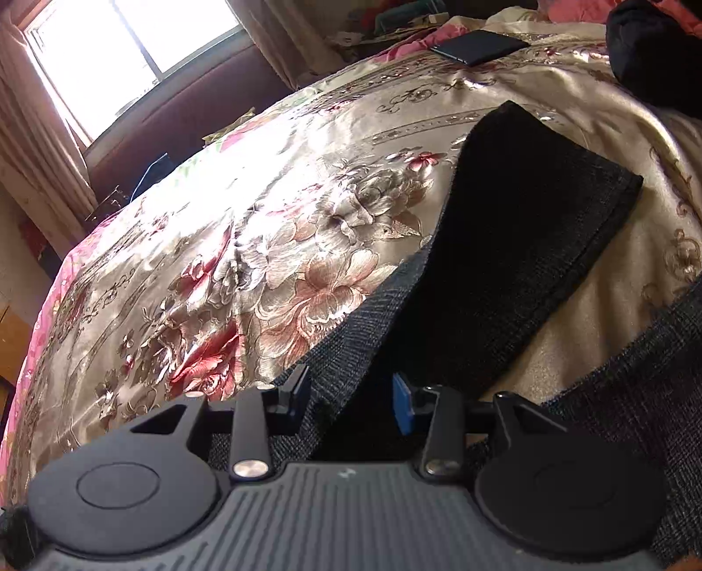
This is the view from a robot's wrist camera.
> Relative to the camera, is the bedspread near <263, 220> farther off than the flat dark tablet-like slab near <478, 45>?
no
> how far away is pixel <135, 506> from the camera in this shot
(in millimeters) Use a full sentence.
In this image, the depth of pixel <135, 506> is roughly 41 millimeters.
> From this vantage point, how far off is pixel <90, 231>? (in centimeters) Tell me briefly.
The range from the camera to pixel <90, 231> is 153.5 centimeters.
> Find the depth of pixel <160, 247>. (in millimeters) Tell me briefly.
Along the camera's viewing axis, pixel <160, 247> is 497 millimeters out.
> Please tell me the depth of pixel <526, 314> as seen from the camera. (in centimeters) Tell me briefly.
Pixel <526, 314> appears at a camera distance of 14.5 centimeters.
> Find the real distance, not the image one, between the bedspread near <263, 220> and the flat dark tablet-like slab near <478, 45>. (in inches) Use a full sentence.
Taking depth into account, the bedspread near <263, 220> and the flat dark tablet-like slab near <478, 45> are 26.1 inches apart.
